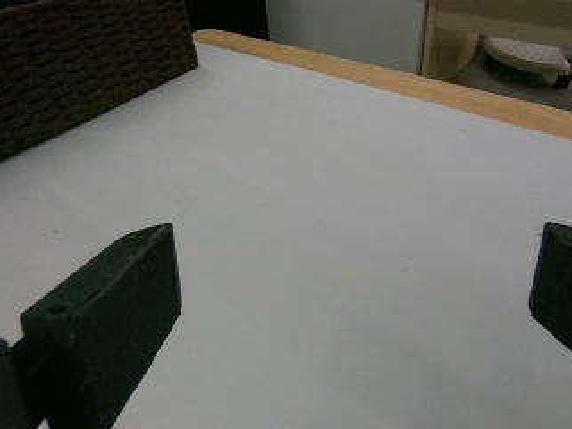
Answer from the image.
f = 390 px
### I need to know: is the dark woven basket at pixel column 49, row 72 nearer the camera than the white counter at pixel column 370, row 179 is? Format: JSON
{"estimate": false}

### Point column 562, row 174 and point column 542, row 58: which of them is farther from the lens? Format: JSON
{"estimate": "point column 542, row 58"}

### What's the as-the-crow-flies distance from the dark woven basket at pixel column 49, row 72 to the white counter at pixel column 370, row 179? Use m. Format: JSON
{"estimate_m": 0.351}

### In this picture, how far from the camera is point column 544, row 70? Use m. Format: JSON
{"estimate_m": 1.465}

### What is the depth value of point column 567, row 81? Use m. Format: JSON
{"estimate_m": 1.477}

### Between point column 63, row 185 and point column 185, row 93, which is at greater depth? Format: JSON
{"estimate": "point column 185, row 93"}

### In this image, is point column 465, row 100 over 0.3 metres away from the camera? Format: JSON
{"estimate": true}

